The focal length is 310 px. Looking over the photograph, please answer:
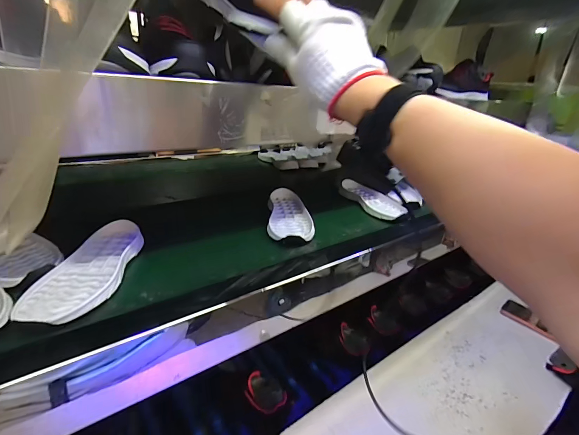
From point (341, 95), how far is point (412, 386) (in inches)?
23.21

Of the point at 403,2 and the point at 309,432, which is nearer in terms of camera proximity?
the point at 403,2

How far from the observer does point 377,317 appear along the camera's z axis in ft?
2.620

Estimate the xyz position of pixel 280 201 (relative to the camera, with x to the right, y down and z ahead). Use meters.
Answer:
(-0.018, -0.034, 0.661)

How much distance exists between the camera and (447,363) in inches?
27.14

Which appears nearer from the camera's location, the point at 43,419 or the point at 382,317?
the point at 43,419

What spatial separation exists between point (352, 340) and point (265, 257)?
1.283 feet

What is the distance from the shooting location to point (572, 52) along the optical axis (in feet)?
2.981

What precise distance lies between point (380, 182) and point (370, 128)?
0.218 ft

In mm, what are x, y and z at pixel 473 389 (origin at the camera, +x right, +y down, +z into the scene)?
(371, 347, 635)

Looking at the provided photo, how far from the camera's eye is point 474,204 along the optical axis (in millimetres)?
238

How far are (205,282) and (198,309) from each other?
2.44 inches

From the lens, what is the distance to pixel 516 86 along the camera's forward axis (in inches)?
41.15

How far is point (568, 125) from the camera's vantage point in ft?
2.983

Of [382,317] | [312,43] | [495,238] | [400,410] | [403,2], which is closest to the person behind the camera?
[495,238]

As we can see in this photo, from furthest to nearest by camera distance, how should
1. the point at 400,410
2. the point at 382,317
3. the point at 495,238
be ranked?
the point at 382,317 > the point at 400,410 > the point at 495,238

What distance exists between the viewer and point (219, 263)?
44.1cm

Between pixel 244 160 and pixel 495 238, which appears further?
pixel 244 160

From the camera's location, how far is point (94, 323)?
1.056 feet

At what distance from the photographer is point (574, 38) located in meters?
0.886

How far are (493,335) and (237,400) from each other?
0.597 metres

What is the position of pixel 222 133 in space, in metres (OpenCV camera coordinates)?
(-0.084, -0.106, 0.395)

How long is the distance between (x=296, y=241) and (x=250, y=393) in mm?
302
